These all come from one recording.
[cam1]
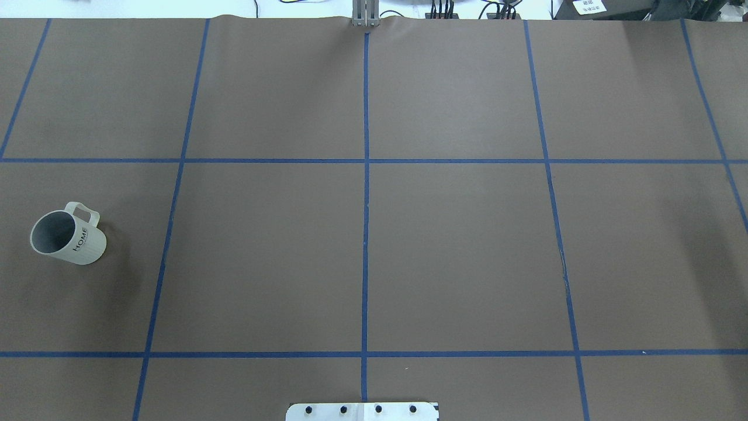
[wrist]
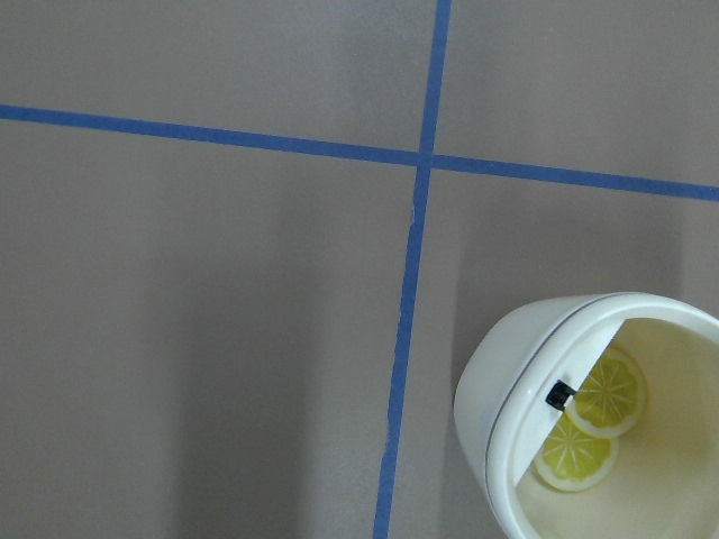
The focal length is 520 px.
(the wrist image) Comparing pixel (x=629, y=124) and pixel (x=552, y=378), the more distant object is pixel (x=629, y=124).
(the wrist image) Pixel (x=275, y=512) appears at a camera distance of 357 millimetres.
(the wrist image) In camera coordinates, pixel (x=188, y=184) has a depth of 367 millimetres.
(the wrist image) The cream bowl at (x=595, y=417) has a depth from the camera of 346 millimetres.
